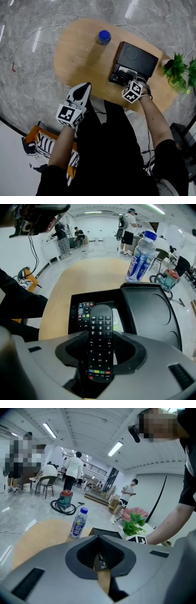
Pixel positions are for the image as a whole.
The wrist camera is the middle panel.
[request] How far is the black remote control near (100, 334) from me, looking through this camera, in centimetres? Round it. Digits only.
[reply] 10
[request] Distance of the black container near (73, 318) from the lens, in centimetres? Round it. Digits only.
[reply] 13
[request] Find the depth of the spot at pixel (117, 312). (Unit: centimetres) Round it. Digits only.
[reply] 15
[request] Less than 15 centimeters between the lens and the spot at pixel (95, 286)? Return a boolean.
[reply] false
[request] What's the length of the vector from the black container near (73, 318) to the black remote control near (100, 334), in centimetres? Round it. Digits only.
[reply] 7
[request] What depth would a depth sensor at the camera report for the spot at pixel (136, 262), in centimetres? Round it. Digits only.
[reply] 15
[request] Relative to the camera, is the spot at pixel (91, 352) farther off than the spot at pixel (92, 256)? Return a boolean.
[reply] false
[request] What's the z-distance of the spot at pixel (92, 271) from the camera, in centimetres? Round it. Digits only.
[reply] 28
